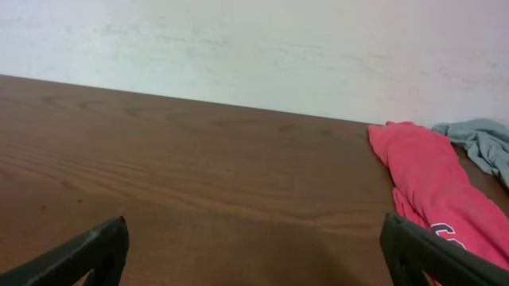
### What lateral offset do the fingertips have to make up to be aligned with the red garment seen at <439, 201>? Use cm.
23.9 right

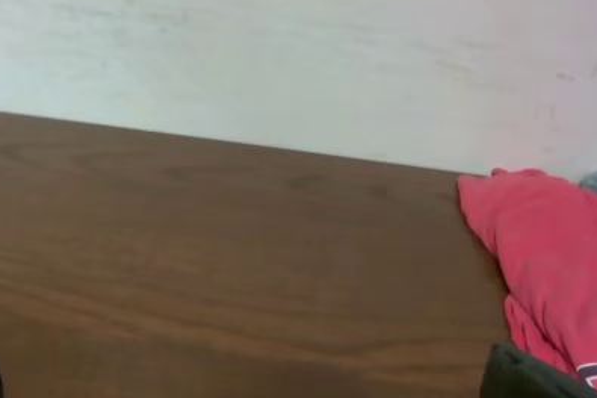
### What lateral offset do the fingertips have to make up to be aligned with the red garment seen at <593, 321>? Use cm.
23.9 right

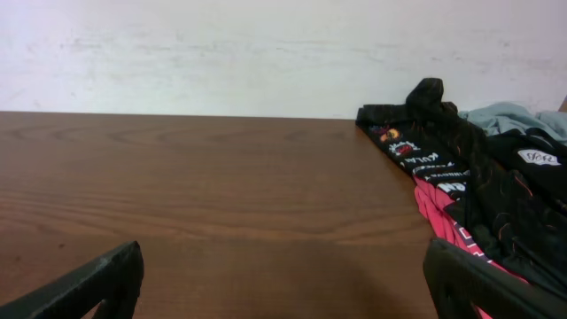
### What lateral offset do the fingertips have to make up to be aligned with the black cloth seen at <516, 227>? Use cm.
23.2 right

